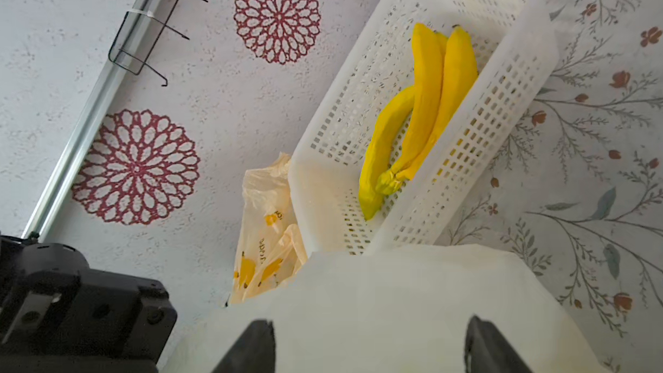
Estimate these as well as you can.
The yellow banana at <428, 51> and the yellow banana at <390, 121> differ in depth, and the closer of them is the yellow banana at <428, 51>.
